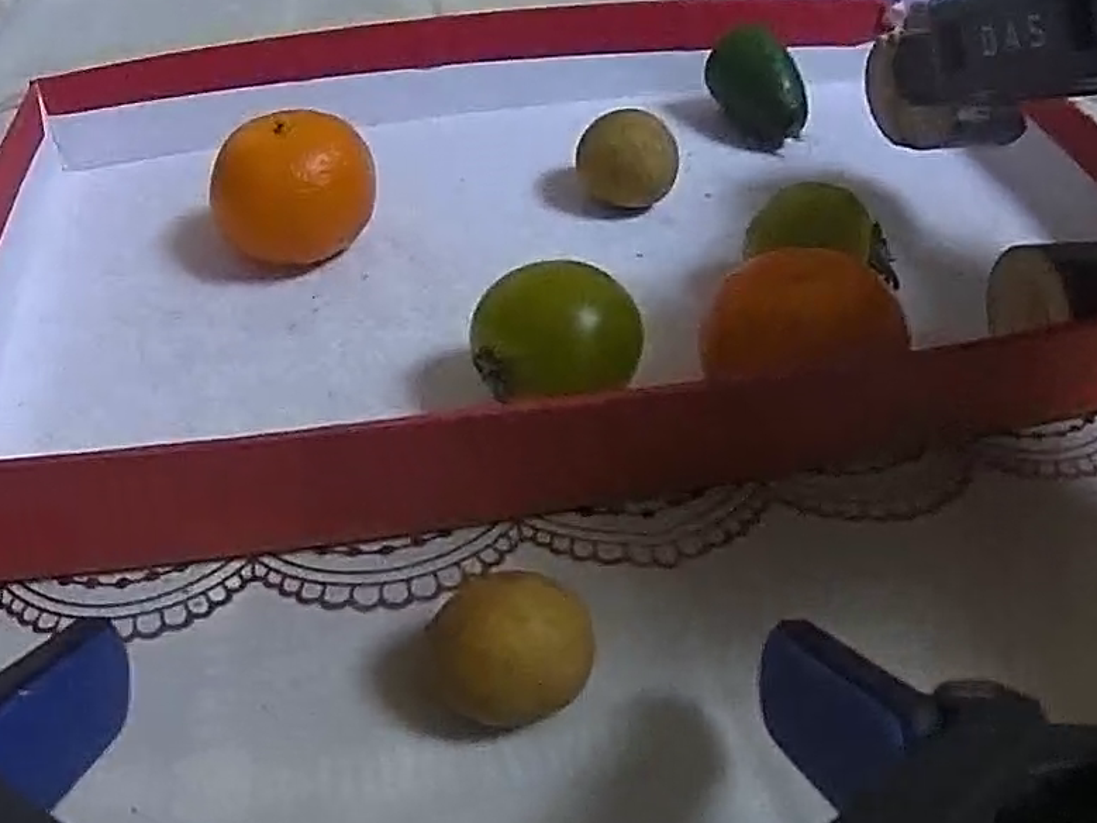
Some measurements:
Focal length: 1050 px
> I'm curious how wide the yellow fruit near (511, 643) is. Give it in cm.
2.6
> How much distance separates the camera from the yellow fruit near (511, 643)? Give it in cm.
16.2
